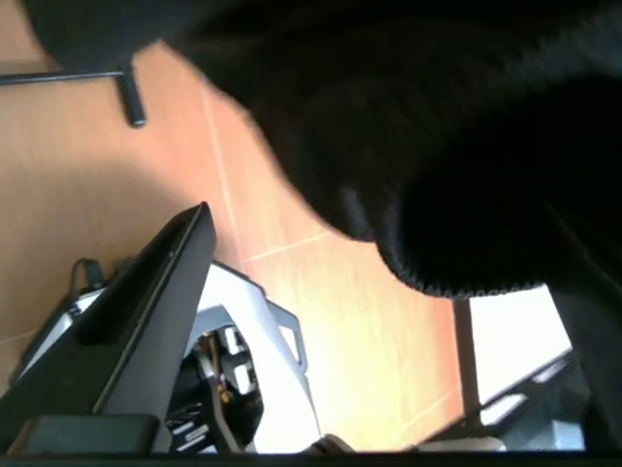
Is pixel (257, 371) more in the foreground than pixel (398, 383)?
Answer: yes
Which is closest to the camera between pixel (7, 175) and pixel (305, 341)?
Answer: pixel (7, 175)
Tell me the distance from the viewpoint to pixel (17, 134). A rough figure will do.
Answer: 90 centimeters
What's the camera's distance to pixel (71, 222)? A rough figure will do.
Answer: 96 centimeters
